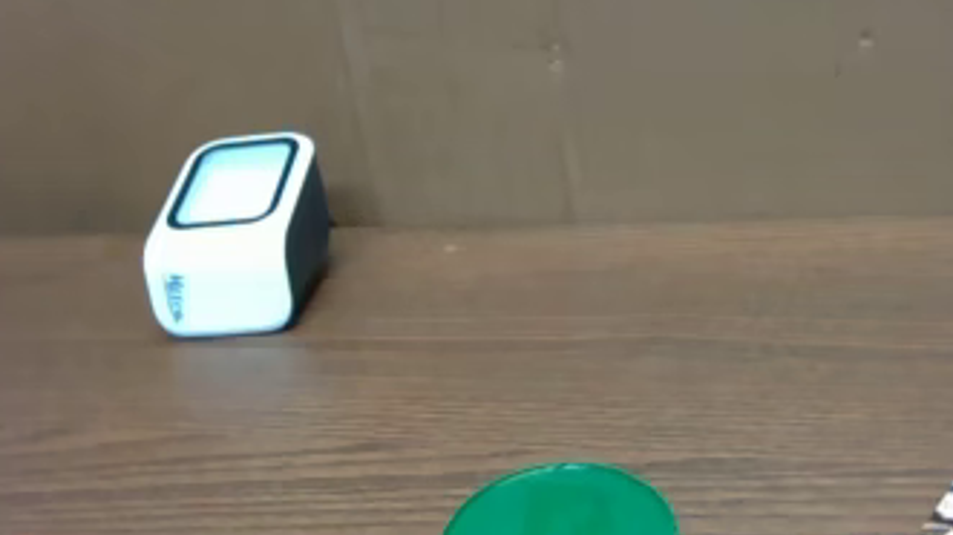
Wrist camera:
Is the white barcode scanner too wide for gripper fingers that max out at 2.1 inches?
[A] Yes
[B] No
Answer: [A]
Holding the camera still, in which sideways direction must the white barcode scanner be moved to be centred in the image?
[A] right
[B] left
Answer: [A]
